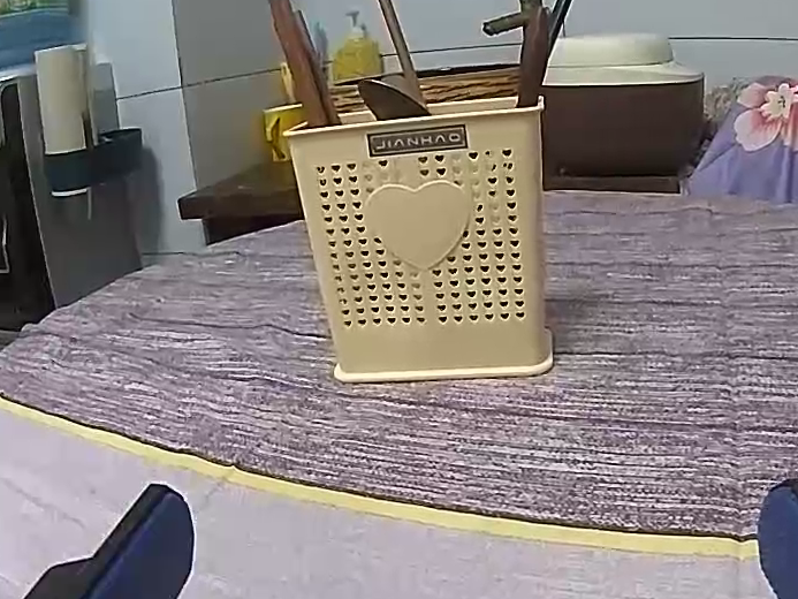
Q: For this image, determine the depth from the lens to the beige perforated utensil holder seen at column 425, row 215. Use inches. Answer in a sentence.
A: In camera coordinates, the beige perforated utensil holder seen at column 425, row 215 has a depth of 15.0 in.
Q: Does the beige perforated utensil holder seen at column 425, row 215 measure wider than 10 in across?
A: No
